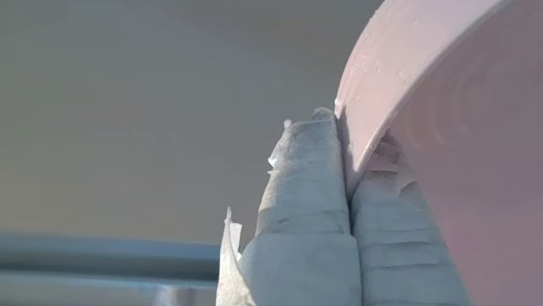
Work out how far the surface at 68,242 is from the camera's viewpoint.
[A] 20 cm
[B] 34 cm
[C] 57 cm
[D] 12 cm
[C]
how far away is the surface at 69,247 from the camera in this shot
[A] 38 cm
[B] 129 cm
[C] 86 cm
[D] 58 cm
[D]
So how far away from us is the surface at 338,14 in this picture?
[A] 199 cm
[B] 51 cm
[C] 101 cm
[B]
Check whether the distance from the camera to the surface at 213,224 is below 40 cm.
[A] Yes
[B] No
[B]
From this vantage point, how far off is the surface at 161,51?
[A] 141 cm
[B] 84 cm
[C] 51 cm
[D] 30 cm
[C]
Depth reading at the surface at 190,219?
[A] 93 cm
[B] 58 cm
[B]
